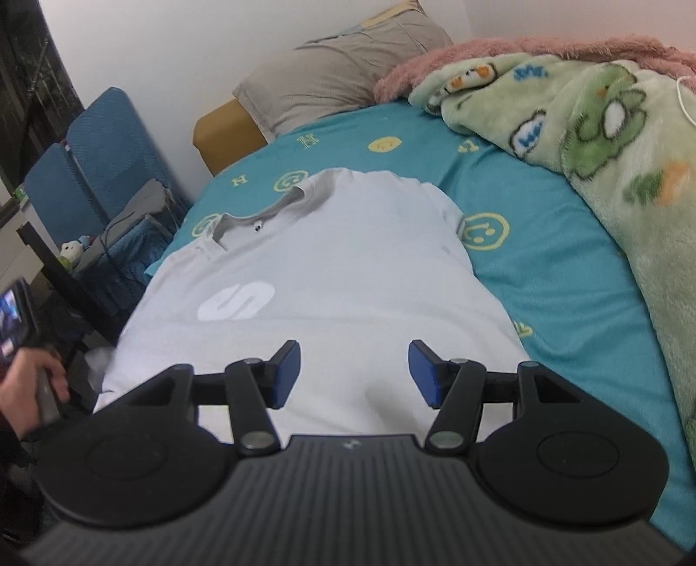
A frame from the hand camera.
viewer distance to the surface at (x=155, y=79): 891mm.
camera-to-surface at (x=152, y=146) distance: 1046mm.
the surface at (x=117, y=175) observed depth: 1037mm.
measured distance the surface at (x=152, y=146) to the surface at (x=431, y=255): 1250mm.
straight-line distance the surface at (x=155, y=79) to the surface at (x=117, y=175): 425mm.
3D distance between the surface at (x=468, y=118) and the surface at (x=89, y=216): 1496mm.
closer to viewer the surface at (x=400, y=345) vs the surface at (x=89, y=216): The surface at (x=400, y=345).
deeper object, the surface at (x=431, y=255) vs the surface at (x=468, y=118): The surface at (x=468, y=118).
